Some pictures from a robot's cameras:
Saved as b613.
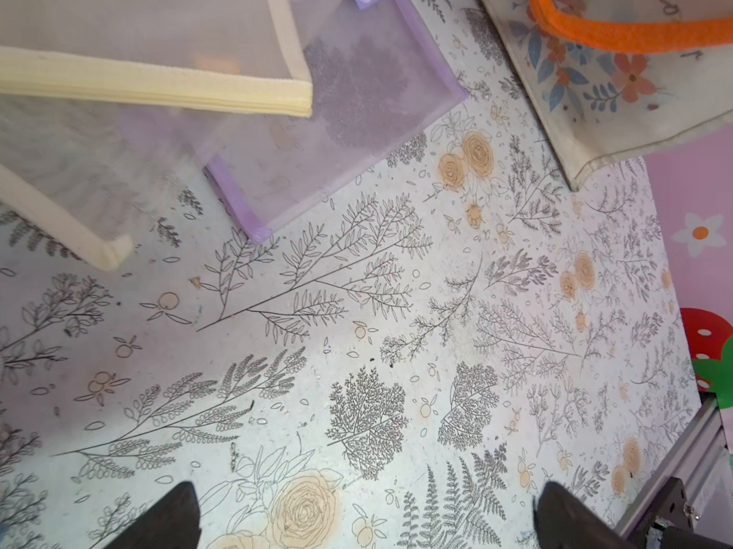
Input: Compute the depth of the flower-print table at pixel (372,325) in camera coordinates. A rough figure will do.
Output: 22 cm
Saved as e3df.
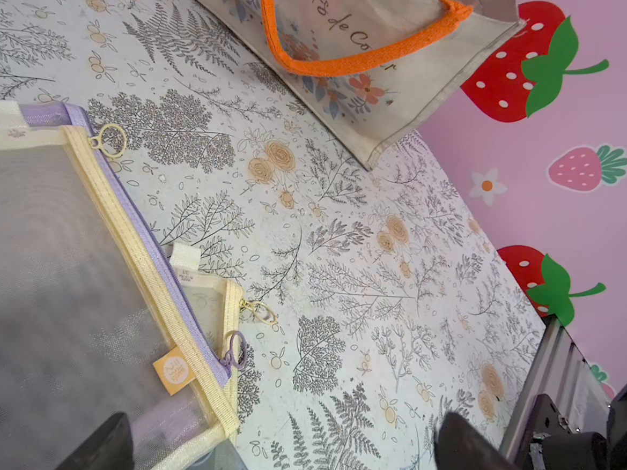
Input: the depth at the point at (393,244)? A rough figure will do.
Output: 44 cm
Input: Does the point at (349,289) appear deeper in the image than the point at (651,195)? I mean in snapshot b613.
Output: Nope
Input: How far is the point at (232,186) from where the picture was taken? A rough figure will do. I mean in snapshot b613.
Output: 19 cm
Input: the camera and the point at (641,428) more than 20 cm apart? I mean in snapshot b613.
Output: Yep
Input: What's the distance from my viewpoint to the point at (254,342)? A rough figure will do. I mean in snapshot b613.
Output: 18 cm
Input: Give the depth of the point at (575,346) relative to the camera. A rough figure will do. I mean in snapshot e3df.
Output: 62 cm
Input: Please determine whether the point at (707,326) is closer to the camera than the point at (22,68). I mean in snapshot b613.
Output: Nope
